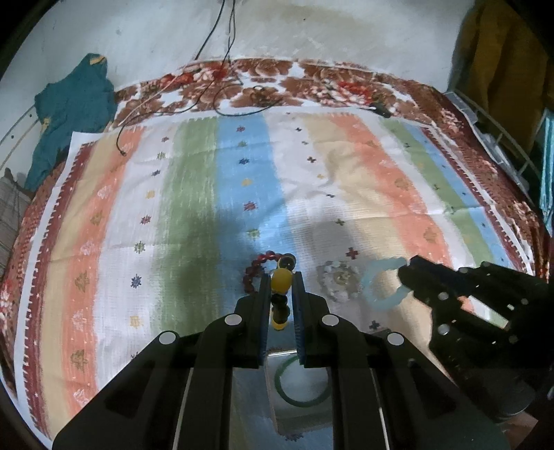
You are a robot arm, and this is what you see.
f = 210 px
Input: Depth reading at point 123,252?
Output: 27.6 centimetres
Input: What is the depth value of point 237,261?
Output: 29.6 centimetres
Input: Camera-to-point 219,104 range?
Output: 55.0 centimetres
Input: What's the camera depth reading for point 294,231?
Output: 32.8 centimetres
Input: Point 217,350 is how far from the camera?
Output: 6.1 centimetres
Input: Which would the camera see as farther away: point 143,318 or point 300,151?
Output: point 300,151
